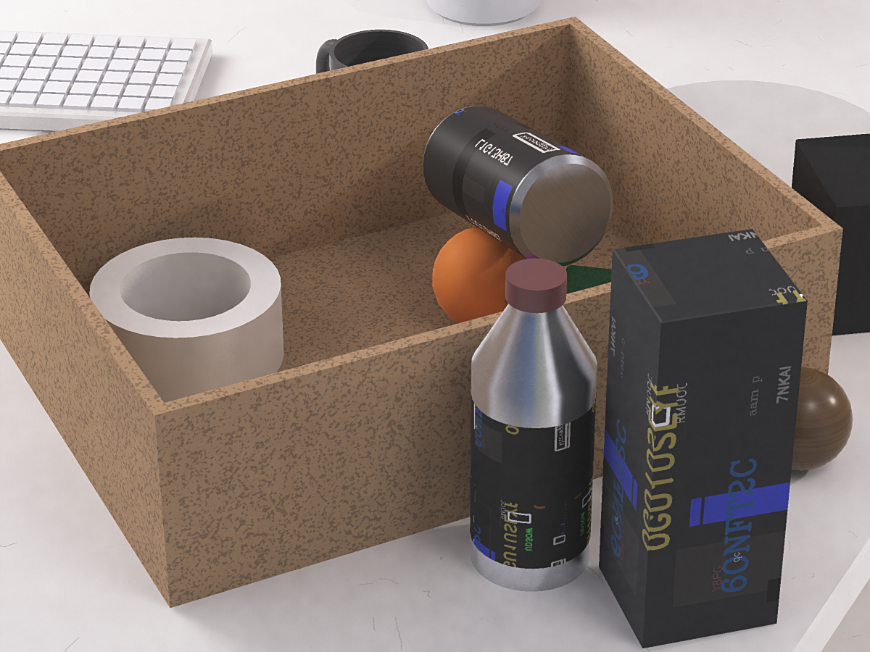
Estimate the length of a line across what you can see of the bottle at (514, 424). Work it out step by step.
Physical size ≈ 6.2 cm
Endpoints: (470, 423), (594, 426)
Apparent size = √((594 - 470)² + (426 - 423)²) = 124 px
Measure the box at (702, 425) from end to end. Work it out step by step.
Physical size ≈ 20.6 cm
Endpoints: (694, 638), (711, 234)
Apparent size = √((711 - 694)² + (638 - 234)²) = 404 px
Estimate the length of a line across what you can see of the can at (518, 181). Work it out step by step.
Physical size ≈ 6.5 cm
Endpoints: (490, 235), (544, 134)
Apparent size = √((544 - 490)² + (235 - 134)²) = 115 px
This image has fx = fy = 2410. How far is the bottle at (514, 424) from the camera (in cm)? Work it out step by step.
Distance = focal length × physical size / apparent size = 2410 × 6.2 / 124 = 120.5 cm
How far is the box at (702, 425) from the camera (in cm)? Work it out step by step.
Distance = focal length × physical size / apparent size = 2410 × 20.6 / 404 = 122.9 cm
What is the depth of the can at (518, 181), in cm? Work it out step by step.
Distance = focal length × physical size / apparent size = 2410 × 6.5 / 115 = 136.2 cm
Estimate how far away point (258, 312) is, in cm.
137.5
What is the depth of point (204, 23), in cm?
181.2
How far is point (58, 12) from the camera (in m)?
1.829
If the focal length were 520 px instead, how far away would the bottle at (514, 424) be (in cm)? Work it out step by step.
Distance = focal length × physical size / apparent size = 520 × 6.2 / 124 = 26.0 cm
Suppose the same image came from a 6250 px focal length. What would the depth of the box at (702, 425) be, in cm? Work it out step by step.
Distance = focal length × physical size / apparent size = 6250 × 20.6 / 404 = 318.7 cm
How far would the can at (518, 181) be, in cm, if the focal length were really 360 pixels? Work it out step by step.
Distance = focal length × physical size / apparent size = 360 × 6.5 / 115 = 20.3 cm
